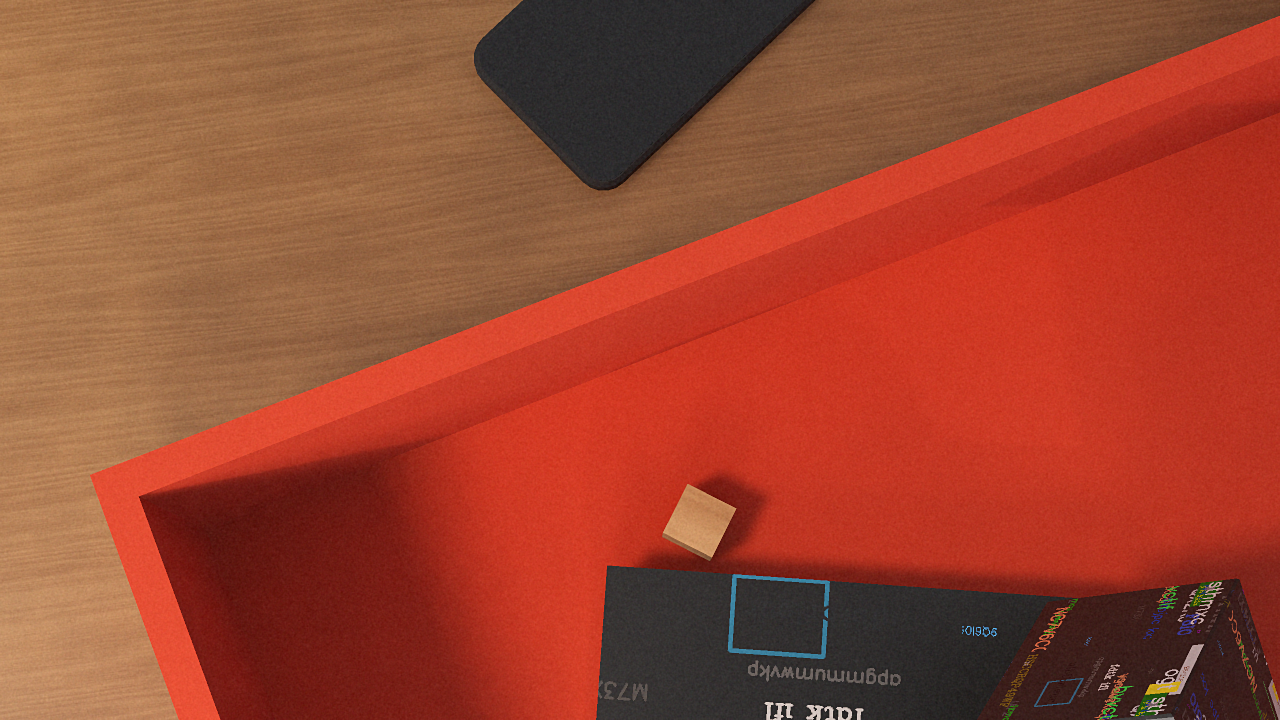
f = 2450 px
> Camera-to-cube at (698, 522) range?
Close to 79.6cm.
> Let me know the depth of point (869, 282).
The camera is 82.7cm from point (869, 282).
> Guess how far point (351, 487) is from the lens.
It's 81.4cm away.
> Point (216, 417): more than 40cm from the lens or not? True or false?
true
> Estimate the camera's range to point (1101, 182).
It's 83.3cm away.
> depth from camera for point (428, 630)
About 80.7cm.
